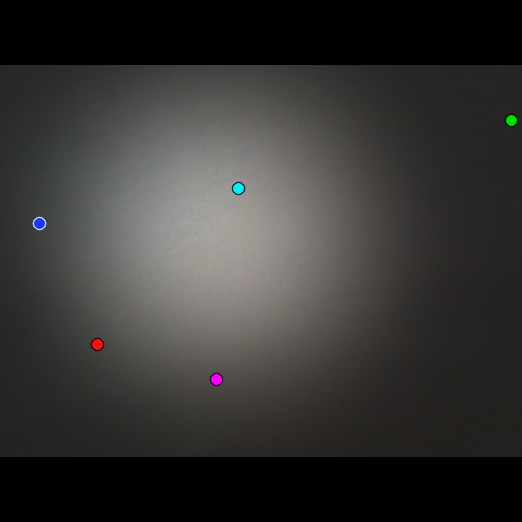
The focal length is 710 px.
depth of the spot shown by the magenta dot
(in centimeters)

53.1 cm from the camera.

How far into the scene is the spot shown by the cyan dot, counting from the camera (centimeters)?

Roughly 50.8 cm.

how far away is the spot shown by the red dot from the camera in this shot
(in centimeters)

That's 53.8 cm.

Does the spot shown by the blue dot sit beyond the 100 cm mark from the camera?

no

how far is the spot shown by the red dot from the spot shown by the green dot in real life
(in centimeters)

Roughly 33.7 cm.

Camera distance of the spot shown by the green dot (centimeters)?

It's 47.8 cm away.

